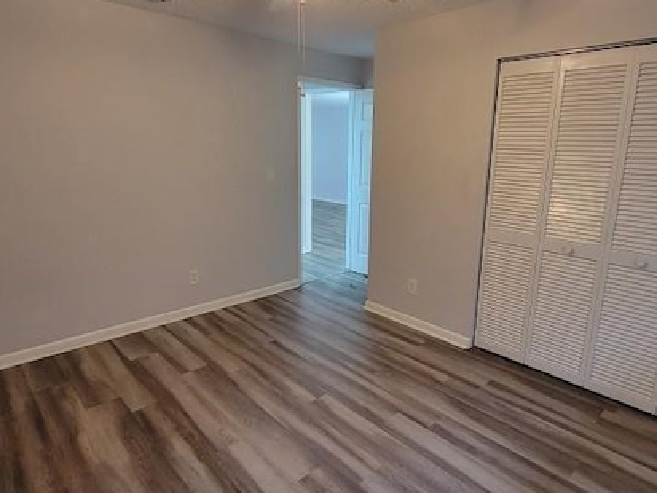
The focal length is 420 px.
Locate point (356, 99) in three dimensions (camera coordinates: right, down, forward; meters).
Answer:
(0.31, -1.55, 4.41)

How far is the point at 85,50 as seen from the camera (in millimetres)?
2721

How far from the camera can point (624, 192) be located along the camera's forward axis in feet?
6.96

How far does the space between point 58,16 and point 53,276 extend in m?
1.59

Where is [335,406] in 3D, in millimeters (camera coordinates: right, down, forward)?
(51, 870, 2366)

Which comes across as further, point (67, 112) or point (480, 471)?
point (67, 112)

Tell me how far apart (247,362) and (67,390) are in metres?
0.99

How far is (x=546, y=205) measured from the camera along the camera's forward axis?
2433 mm

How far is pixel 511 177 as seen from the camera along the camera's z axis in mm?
2566

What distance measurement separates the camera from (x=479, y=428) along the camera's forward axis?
216 centimetres

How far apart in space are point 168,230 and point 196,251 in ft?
0.97

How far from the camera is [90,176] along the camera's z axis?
2.89 metres

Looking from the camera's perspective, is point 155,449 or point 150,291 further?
point 150,291

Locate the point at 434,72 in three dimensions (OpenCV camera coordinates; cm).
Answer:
(74, -121, 285)

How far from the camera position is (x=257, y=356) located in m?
2.91

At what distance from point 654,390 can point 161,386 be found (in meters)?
2.71

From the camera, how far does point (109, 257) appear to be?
309cm

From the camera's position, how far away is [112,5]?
276 cm

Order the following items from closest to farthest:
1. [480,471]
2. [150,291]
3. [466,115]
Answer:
[480,471] → [466,115] → [150,291]

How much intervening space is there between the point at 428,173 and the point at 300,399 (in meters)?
1.75

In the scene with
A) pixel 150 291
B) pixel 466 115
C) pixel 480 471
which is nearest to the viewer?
pixel 480 471

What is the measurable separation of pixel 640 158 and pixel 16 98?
344cm

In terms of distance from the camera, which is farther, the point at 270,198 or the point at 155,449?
the point at 270,198
